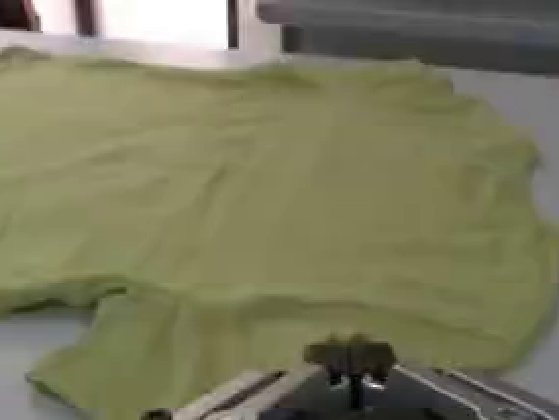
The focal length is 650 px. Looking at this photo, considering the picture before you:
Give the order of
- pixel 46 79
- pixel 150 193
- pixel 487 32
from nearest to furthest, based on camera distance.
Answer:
1. pixel 150 193
2. pixel 46 79
3. pixel 487 32

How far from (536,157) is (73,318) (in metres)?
0.345

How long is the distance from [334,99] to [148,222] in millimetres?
256

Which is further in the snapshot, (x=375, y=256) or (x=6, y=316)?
(x=375, y=256)

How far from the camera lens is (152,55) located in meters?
0.709

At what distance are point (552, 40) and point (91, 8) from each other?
1382mm

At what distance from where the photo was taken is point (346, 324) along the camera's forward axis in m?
0.309

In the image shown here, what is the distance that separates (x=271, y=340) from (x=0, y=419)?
115 millimetres

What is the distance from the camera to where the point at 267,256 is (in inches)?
14.37

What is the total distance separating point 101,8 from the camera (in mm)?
1980

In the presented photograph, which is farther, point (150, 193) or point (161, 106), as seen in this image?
point (161, 106)

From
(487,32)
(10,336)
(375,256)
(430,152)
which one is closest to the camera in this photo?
(10,336)

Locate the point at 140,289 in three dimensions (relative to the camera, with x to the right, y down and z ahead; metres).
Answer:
(-0.066, 0.038, 0.317)

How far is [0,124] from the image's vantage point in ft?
1.750

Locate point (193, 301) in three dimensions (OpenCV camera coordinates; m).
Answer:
(-0.041, 0.044, 0.316)

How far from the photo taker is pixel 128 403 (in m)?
0.265

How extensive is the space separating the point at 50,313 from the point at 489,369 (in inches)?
8.30

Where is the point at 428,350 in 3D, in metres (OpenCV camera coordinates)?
(0.068, 0.064, 0.291)

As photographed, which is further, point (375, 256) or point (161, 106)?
point (161, 106)

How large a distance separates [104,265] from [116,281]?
4.0 centimetres

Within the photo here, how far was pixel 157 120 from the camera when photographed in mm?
540

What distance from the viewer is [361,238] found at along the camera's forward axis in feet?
1.250

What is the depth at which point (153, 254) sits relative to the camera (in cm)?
36.8
